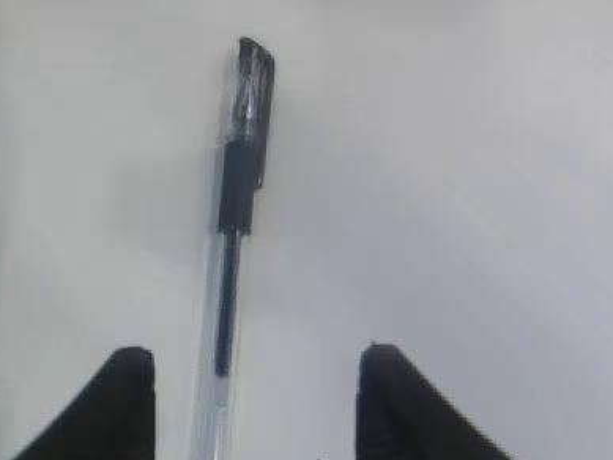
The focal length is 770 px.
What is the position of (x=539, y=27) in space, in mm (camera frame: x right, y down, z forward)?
(77, -67, 263)

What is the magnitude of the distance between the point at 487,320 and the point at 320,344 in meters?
0.05

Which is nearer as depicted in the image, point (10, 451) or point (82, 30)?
point (10, 451)

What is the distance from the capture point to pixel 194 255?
23.9cm

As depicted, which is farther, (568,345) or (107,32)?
(107,32)

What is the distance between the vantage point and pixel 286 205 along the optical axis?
0.24m

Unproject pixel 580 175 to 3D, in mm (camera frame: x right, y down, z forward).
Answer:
(84, -17, 247)

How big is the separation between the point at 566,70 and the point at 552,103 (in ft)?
0.04

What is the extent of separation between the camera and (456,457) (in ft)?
0.29

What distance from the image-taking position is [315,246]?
240mm

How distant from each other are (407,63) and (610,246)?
0.277 ft

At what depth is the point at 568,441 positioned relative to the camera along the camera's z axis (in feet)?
0.73

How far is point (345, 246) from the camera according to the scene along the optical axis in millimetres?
240

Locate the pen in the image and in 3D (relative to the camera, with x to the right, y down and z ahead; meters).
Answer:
(229,271), at (-0.023, 0.013, 0.235)

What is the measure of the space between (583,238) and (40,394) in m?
0.17

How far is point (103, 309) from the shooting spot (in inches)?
9.22

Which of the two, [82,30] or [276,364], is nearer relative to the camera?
[276,364]

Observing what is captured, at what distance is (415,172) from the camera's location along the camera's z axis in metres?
0.25
